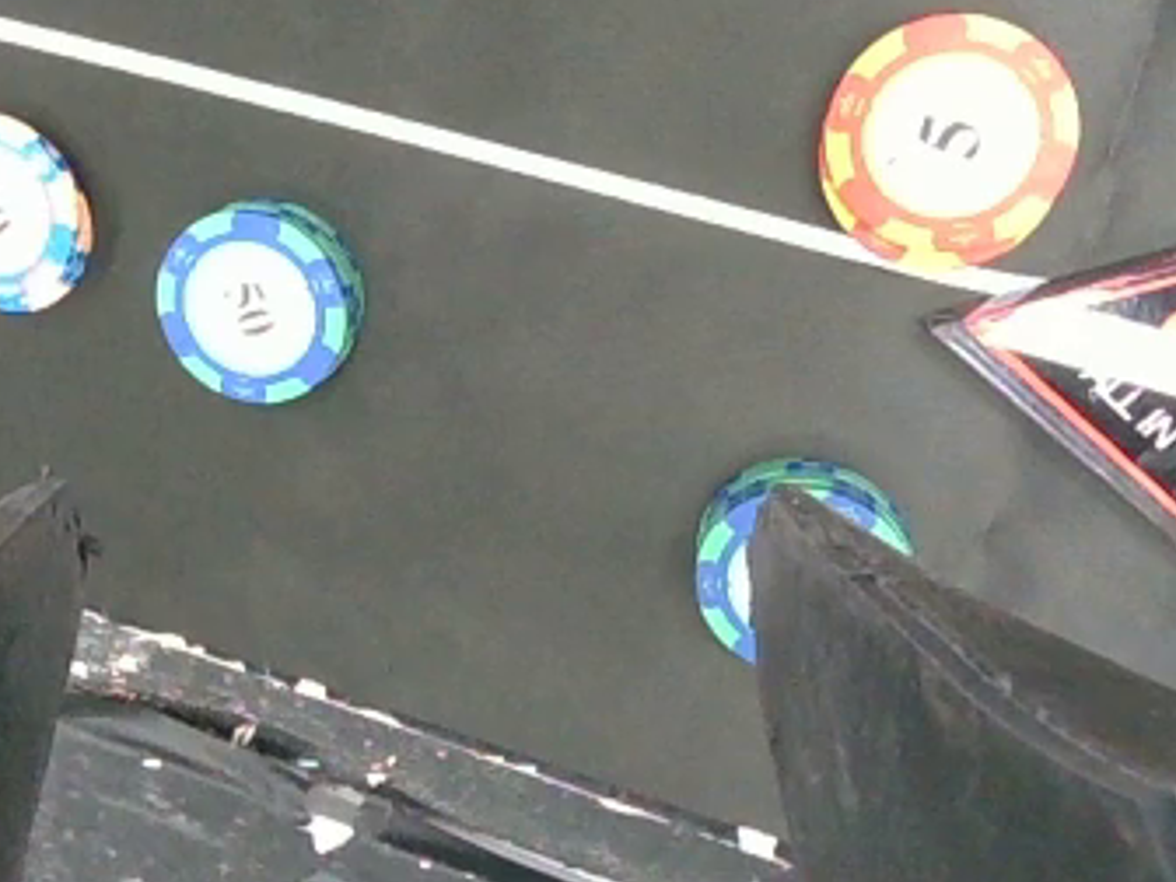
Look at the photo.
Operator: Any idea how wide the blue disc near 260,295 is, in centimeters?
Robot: 4.2 centimeters
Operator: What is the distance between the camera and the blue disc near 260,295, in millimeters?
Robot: 271 millimeters
